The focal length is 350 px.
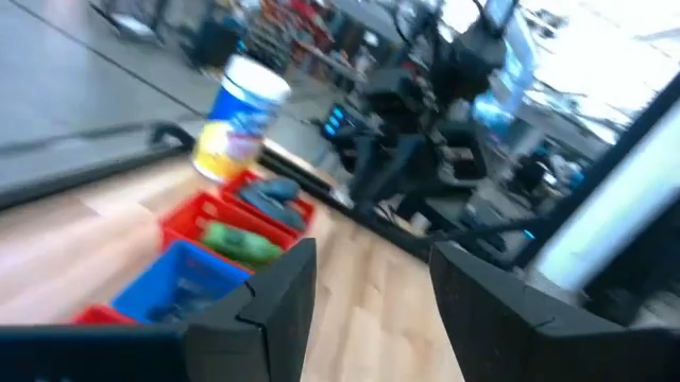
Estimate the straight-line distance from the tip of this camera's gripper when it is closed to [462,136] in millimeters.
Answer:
255

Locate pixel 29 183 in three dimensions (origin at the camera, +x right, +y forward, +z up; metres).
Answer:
(-0.356, 0.386, 0.013)

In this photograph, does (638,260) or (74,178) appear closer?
(74,178)

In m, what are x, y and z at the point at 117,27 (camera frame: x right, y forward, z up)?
(-2.180, 3.288, 1.620)

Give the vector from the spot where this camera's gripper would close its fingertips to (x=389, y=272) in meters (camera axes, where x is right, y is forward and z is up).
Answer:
(0.080, 0.559, -0.132)

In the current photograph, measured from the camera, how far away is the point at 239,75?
57.8 centimetres

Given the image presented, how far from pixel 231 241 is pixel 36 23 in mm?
3482

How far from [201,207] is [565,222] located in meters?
0.780

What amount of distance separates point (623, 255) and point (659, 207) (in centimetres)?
12.9

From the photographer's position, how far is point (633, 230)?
75.6 cm

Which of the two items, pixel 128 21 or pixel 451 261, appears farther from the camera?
pixel 128 21

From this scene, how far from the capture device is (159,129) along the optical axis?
64.5cm

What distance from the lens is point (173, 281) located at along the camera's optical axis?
37.6 cm

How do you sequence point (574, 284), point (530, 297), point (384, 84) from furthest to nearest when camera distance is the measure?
point (574, 284) → point (384, 84) → point (530, 297)

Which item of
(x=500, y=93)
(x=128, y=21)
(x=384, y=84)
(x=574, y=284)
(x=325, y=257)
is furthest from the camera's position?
(x=128, y=21)

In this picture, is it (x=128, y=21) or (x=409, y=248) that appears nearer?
(x=409, y=248)

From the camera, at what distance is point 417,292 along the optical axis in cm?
66.6

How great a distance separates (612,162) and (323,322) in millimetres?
711

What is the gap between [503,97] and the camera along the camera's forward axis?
1.367 metres

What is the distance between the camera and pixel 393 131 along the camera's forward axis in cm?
38.0

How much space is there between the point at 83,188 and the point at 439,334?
57.4cm

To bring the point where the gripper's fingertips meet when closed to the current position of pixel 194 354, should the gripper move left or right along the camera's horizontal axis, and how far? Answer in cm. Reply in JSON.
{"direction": "left", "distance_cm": 2.6}

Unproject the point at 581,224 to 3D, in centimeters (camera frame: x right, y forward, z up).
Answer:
(54.6, 77.8, -6.9)

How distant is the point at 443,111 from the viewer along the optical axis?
385 mm

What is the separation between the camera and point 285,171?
2.707 feet

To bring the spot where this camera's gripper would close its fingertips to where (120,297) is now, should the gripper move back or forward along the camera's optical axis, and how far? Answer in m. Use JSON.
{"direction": "forward", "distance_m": 0.184}

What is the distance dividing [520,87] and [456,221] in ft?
2.419
